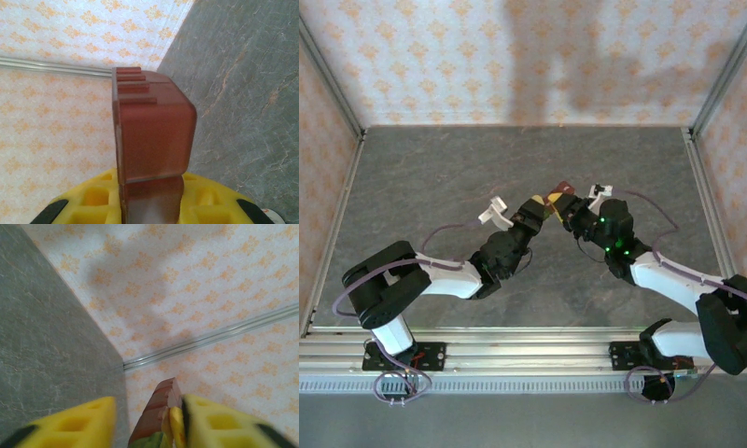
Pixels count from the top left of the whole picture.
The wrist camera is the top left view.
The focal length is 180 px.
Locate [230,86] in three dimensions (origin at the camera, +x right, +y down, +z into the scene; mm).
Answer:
(144, -44, 333)

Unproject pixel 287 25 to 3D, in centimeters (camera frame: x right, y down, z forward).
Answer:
(17.4, -10.8, 23.2)

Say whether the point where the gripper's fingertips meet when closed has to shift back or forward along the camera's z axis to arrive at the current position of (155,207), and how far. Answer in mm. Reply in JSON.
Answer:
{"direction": "back", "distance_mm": 29}

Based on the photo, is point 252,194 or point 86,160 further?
point 86,160

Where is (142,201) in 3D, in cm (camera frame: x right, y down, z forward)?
(-0.3, 3.1, 6.3)

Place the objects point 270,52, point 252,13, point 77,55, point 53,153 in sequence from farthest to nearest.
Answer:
point 77,55 > point 53,153 > point 252,13 > point 270,52

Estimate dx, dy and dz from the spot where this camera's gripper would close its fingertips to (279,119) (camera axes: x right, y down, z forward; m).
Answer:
(0.165, -0.023, 0.140)

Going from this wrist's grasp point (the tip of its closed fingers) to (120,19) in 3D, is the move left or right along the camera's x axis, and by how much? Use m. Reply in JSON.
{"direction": "left", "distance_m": 0.098}

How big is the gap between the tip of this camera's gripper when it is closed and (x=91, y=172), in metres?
0.681

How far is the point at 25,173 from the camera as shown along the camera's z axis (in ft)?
2.119

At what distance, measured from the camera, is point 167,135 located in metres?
0.055

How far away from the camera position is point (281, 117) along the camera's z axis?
0.759 ft

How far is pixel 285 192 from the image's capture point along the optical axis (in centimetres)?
22.0

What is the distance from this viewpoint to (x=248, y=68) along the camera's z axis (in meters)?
0.291

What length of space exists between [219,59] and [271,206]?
0.266 m

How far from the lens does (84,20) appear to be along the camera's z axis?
0.574 m

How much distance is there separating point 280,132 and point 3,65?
0.939 m

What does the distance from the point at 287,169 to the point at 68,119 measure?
728 mm

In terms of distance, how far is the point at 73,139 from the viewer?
2.374ft

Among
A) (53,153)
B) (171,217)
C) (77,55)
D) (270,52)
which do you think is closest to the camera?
(171,217)

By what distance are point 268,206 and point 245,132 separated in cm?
10.4

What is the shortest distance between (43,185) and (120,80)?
74.1 cm

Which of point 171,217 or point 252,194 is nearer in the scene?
point 171,217

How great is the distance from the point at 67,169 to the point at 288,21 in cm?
74.8

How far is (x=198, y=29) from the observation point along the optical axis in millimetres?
464

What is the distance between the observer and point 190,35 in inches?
20.01

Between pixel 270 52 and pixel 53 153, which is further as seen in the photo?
pixel 53 153
